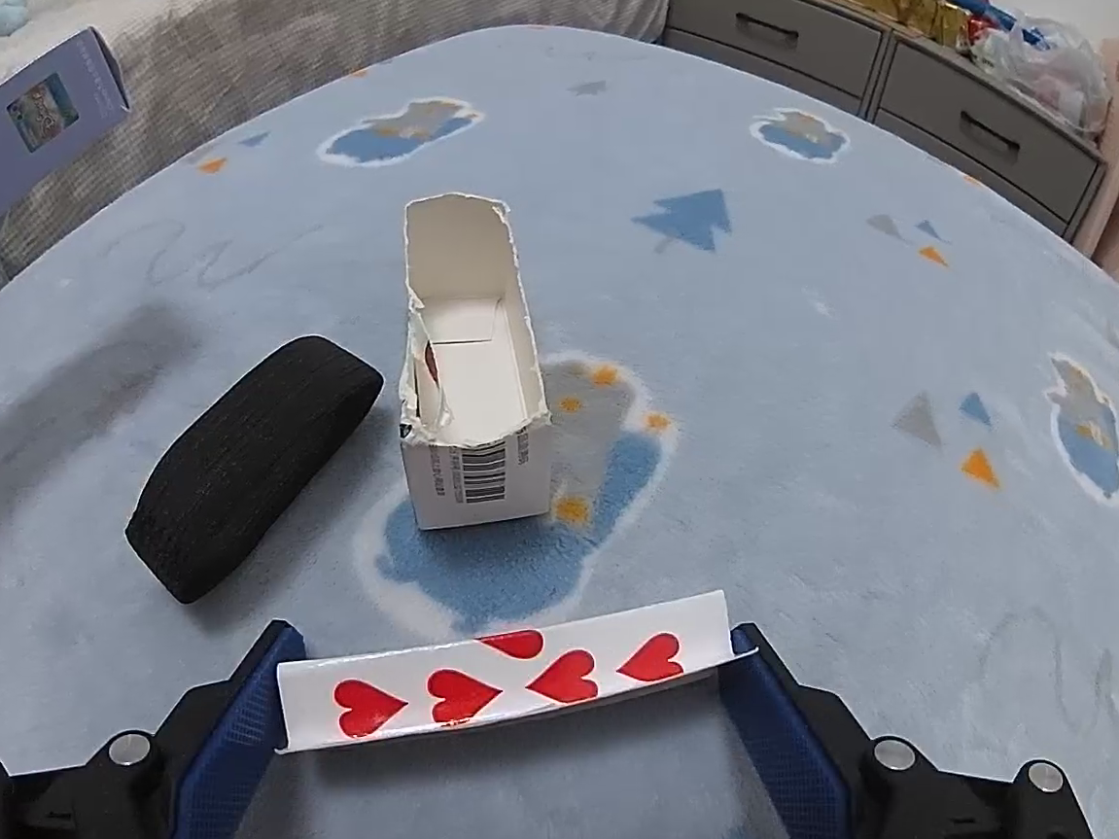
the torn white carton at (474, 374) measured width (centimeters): 2.6
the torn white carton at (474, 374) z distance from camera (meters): 0.116
